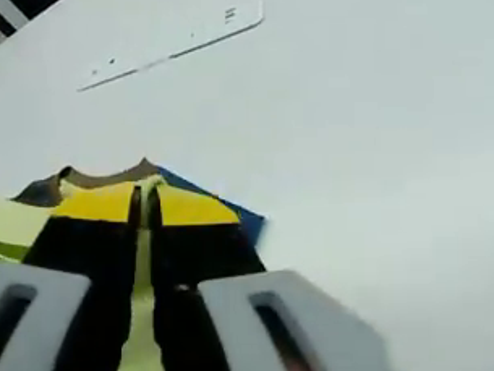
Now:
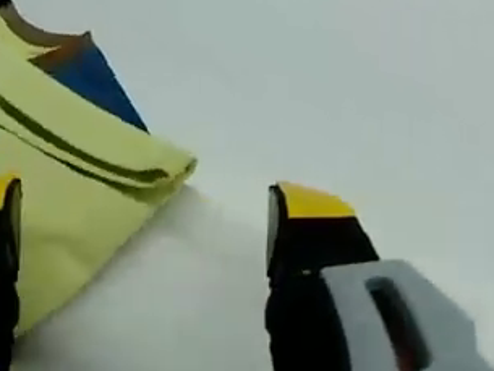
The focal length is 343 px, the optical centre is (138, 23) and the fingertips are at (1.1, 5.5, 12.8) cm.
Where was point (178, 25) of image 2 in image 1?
[204, 112]
